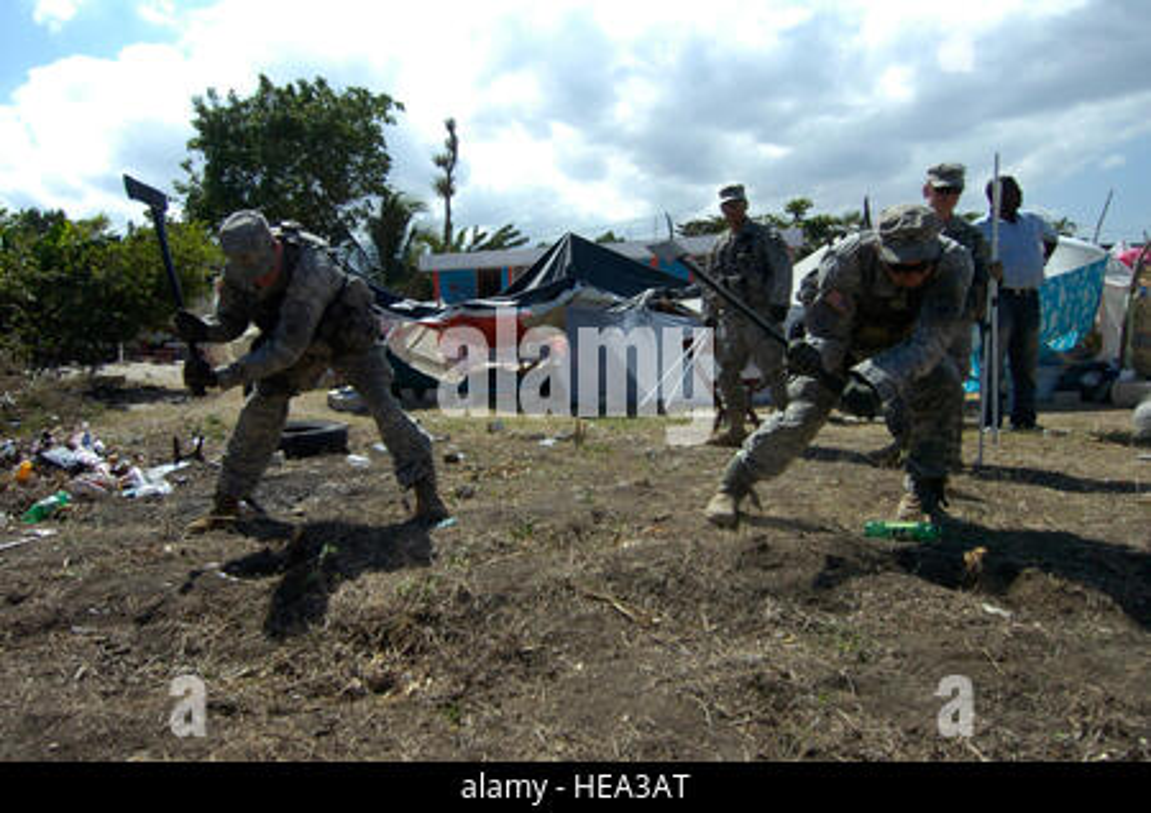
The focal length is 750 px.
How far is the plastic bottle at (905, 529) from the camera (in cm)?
308.5
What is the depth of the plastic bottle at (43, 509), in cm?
397.1
